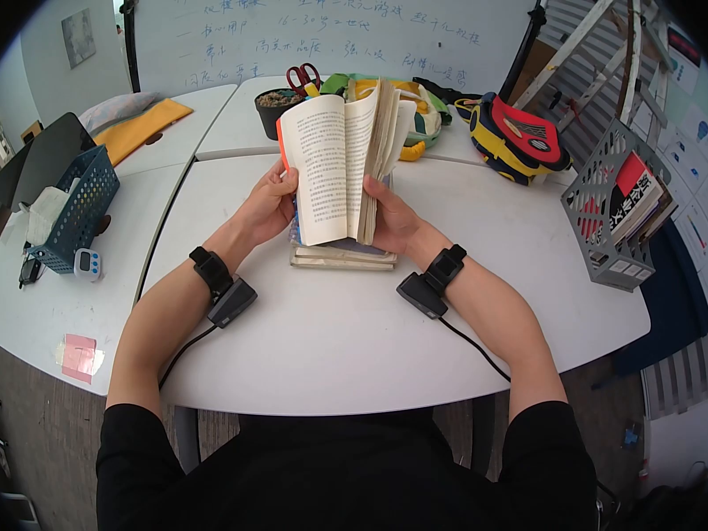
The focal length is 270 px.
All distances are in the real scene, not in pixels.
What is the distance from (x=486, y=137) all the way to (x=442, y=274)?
42.0 cm

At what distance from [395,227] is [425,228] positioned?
0.044 m

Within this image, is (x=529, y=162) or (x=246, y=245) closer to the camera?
(x=246, y=245)

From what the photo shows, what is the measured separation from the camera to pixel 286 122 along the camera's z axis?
349 mm

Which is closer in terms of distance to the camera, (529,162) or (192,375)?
(192,375)

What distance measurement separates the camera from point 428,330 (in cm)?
36.1

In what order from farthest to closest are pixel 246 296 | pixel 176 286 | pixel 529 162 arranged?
pixel 529 162, pixel 246 296, pixel 176 286

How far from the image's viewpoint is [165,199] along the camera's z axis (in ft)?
1.409

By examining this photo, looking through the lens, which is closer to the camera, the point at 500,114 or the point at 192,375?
the point at 192,375

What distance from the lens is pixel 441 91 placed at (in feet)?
2.748

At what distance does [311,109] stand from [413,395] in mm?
406

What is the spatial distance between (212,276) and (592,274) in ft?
2.365

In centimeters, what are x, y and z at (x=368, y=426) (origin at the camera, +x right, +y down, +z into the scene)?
(1.9, 20.3, 30.0)

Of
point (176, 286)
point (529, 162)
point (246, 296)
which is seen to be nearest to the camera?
point (176, 286)

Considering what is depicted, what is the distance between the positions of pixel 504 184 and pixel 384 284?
1.389 feet

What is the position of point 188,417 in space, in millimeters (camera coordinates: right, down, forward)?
(-277, 250, 338)

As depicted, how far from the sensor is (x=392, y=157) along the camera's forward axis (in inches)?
12.38

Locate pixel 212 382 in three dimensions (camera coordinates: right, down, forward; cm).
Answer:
(-18.1, 14.8, 28.8)

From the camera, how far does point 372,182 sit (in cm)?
28.9

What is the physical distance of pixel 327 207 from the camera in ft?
1.124

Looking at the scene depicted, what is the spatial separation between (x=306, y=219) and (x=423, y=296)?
18.4 centimetres

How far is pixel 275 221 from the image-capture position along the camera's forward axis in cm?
37.3

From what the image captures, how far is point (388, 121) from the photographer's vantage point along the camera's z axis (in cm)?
29.1
